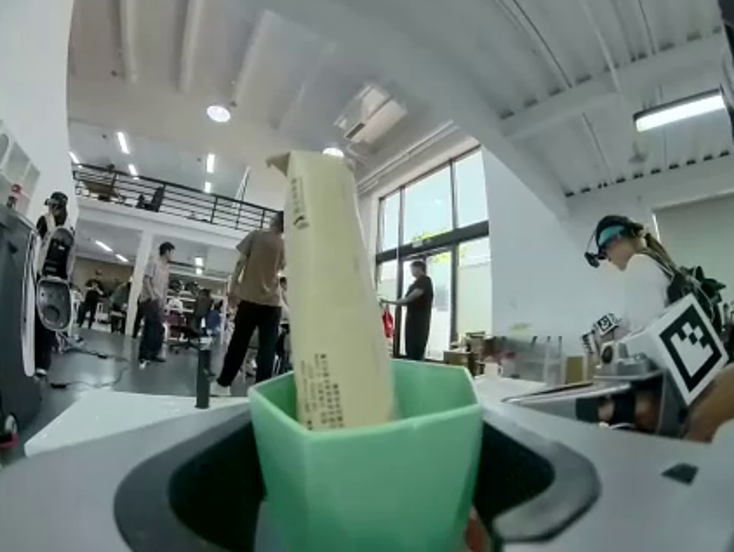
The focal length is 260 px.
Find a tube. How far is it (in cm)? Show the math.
Location: (336, 293)
Edges: (288, 293), (372, 283)
Apparent size = √((372 - 288)² + (293 - 283)²) = 85 px
Physical size ≈ 3.5 cm
Distance from the camera = focal length · physical size / apparent size = 260 · 3.5 / 85 = 10.7 cm
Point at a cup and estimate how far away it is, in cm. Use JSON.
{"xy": [367, 502], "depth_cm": 7.0}
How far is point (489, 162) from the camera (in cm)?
411.4
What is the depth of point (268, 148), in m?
6.31
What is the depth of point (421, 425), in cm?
7.3
